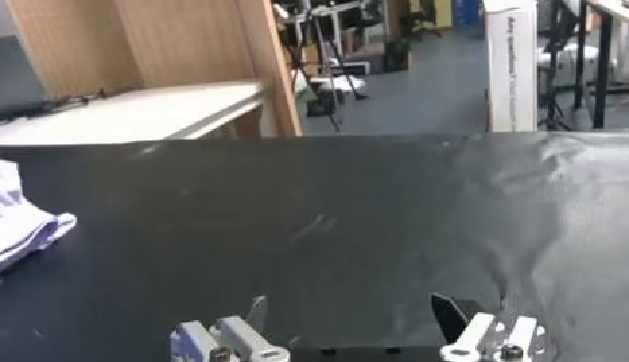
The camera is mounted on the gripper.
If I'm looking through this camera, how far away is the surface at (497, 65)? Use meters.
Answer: 1.123 meters
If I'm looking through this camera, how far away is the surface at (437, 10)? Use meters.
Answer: 5.942 meters
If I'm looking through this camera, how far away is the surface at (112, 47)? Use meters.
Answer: 2.013 meters
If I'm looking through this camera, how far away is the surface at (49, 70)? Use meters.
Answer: 2.148 meters
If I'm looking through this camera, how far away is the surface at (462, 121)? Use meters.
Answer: 3.151 meters
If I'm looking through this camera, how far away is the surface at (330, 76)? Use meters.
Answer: 4.425 meters
